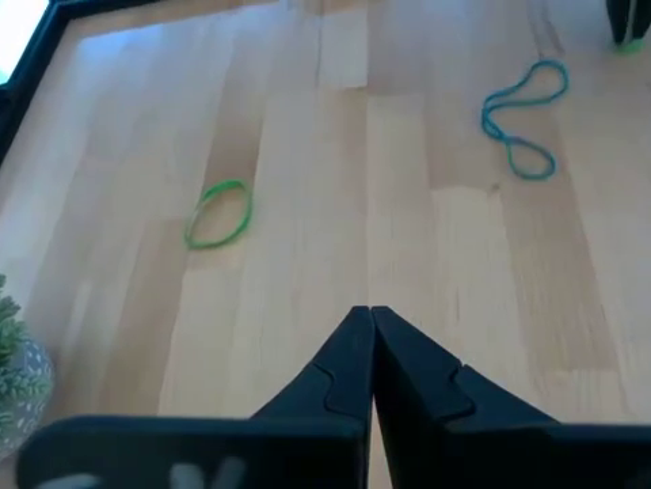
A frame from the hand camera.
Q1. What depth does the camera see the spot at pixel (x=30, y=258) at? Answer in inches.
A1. 14.8 in

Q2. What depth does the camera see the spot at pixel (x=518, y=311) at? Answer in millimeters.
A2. 271 mm

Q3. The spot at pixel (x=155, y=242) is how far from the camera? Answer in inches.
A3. 14.0 in

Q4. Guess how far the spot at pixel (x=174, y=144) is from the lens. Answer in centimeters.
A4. 40.4 cm

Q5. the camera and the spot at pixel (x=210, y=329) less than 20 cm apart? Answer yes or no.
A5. No

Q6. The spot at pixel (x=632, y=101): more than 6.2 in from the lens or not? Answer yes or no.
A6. Yes

